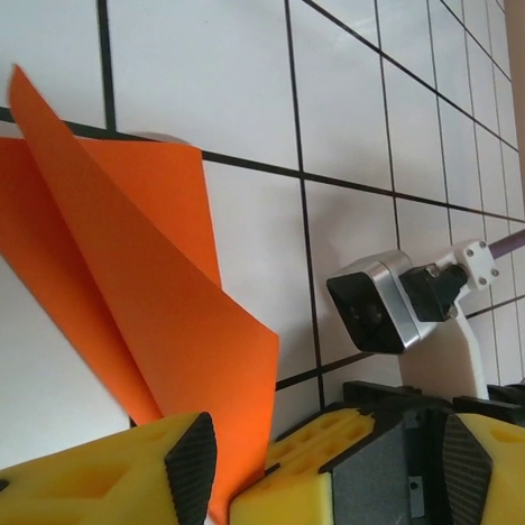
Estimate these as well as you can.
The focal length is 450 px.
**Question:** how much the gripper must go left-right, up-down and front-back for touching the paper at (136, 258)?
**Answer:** Left: 2.2 inches, up: 0.7 inches, forward: 2.0 inches

